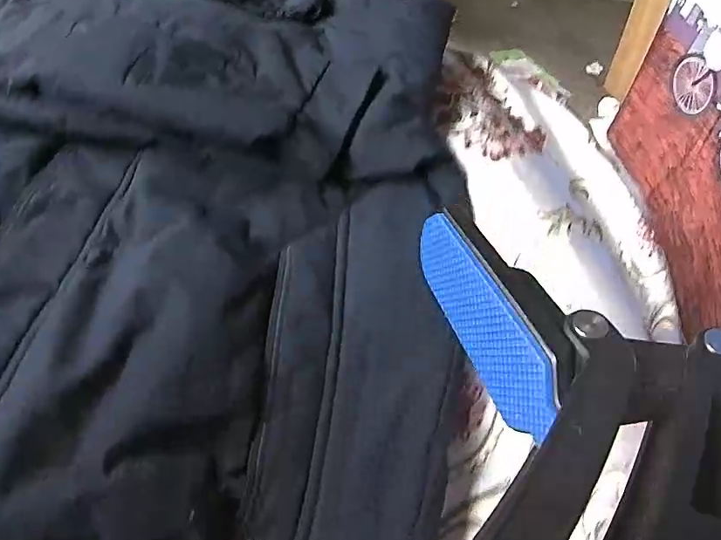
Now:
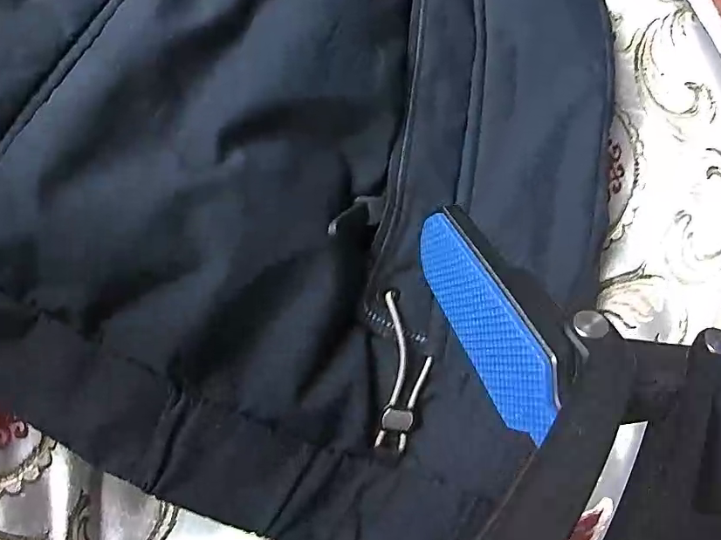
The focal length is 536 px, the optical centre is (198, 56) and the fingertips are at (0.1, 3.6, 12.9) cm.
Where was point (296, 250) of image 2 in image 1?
[169, 529]
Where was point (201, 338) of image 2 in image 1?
out of view
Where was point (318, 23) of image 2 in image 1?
[177, 360]
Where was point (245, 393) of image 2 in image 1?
out of view
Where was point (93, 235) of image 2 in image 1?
[25, 529]
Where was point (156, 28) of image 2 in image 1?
[52, 378]
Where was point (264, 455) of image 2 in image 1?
out of view
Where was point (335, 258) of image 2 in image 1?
[201, 530]
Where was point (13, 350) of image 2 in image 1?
out of view
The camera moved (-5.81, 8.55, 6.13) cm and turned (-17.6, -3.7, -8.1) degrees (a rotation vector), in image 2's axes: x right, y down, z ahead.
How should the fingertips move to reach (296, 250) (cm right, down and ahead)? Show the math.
Match in image 1: (169, 529)
Lens distortion: too large to triangulate
Depth by eye ≈ 16.5 cm
Right of the camera ≈ 3.2 cm
Down from the camera ≈ 6.3 cm
From the fingertips = (right, down, depth) − fingertips = (3.2, 6.3, 16.5) − (0.1, 3.6, 12.9) = (3.1, 2.7, 3.6) cm
Is that point where the fingertips would close? no
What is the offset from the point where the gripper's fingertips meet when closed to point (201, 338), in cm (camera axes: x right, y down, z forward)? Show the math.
Match in image 1: out of view, so can't triangulate
Depth by eye ≈ 15.3 cm
Right of the camera ≈ 0.1 cm
Down from the camera ≈ 8.9 cm
From the fingertips = (right, down, depth) − fingertips = (0.1, 8.9, 15.3) − (0.1, 3.6, 12.9) = (0.0, 5.3, 2.4) cm
Is that point where the fingertips would close? no
